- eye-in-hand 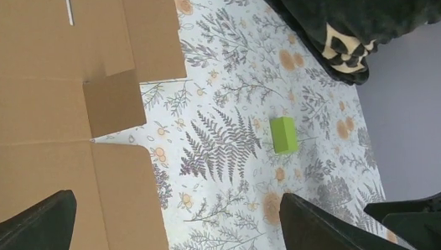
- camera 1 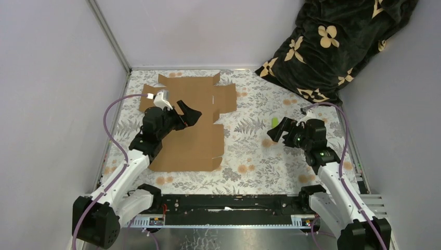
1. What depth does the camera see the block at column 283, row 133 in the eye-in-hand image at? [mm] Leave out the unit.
533
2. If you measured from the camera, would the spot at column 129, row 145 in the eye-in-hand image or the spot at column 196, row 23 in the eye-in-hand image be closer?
spot at column 129, row 145 in the eye-in-hand image
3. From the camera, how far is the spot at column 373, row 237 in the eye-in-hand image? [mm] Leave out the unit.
99
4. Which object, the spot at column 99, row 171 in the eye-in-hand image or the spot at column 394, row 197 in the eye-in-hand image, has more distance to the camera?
spot at column 394, row 197 in the eye-in-hand image
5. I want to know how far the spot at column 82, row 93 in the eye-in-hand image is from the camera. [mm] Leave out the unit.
344
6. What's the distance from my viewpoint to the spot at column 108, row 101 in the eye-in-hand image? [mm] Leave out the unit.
339
